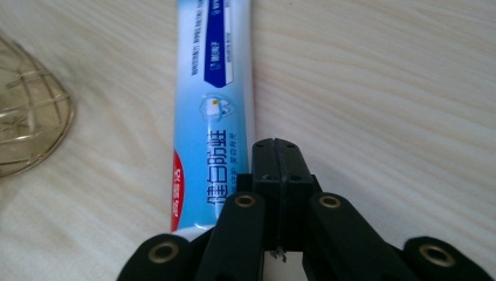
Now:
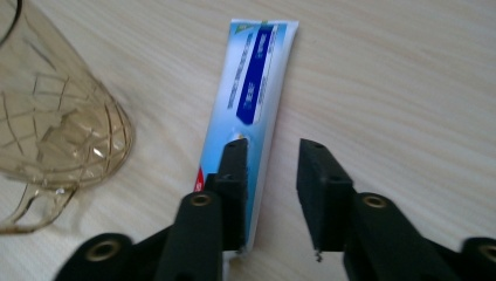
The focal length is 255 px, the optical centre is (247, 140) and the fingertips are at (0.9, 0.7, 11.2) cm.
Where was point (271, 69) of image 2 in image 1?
[234, 23]
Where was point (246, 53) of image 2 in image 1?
[201, 14]
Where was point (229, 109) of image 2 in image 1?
[195, 75]
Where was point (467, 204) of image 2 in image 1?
[467, 186]
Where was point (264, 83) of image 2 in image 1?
[229, 39]
